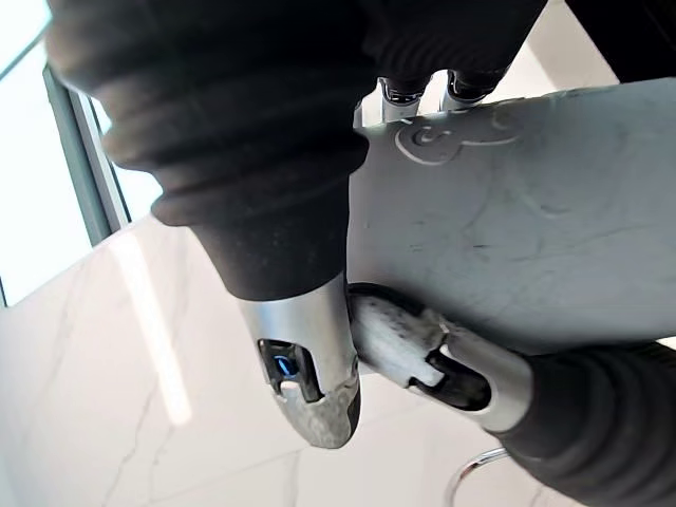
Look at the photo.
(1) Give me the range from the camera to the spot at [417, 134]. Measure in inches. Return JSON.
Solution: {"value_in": 3.9}
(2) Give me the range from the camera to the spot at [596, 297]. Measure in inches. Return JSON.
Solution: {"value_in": 3.7}
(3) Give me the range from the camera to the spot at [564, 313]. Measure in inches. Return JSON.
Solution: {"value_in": 3.7}
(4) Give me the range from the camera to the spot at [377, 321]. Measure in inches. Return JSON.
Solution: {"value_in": 3.3}
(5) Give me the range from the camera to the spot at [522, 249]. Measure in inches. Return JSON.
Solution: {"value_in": 3.7}
